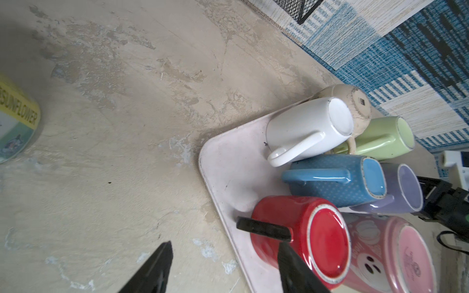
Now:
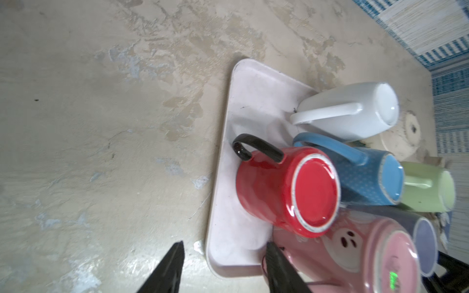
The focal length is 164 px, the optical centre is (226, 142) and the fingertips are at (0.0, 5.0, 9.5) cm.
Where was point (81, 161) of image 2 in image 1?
[133, 240]
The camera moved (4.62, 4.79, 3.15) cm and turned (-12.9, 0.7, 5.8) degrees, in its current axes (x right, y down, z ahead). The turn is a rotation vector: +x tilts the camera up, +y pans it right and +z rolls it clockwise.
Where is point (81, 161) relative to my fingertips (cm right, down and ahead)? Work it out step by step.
Match in image 1: (133, 240)
Lens distortion: small
Without the rotation = (133, 240) rotated by (12.9, -0.7, -5.8) degrees = (148, 203)
Shift in x = 148 − 81 = 67 px
Pixels from centre = 148 − 226 = -78 px
Depth = (focal length × move right − pixels from centre × move ahead) / shift = (164 × 4.62 − (-78) × 3.15) / 67 = (757.68 − (-245.7)) / 67 = 1003.38 / 67 = 15.0 cm
Right of the camera = (x − centre x) × depth / focal length = (81 − 226) × 15.0 / 164 = -13.3 cm
Down from the camera = (y − centre y) × depth / focal length = (161 − 142) × 15.0 / 164 = 1.7 cm
Offset = (right, down, depth) − fingertips = (-13.3, 1.7, 15.0) − (0.0, 5.0, 9.5) = (-13.3, -3.3, 5.5) cm
Is that point where the fingertips would close? no
